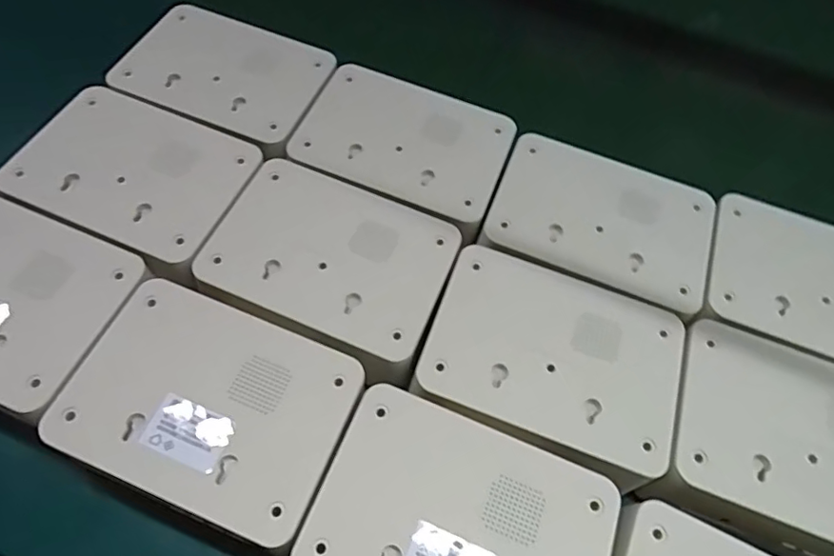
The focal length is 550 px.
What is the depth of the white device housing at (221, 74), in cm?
39.1
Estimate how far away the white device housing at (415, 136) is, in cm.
37.4
